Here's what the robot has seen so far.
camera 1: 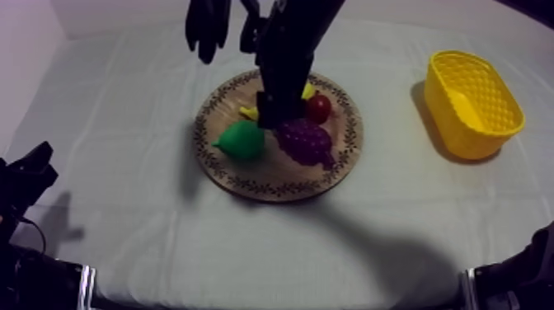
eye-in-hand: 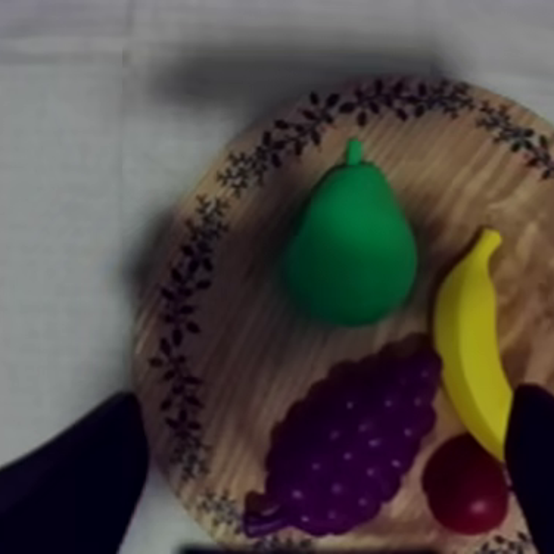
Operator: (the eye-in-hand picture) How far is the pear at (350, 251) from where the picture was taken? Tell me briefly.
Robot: Around 24.6 centimeters.
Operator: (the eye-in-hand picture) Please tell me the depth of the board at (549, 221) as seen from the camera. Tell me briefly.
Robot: Looks like 31.6 centimeters.
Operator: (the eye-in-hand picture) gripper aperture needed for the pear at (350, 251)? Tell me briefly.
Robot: Probably around 5.7 centimeters.
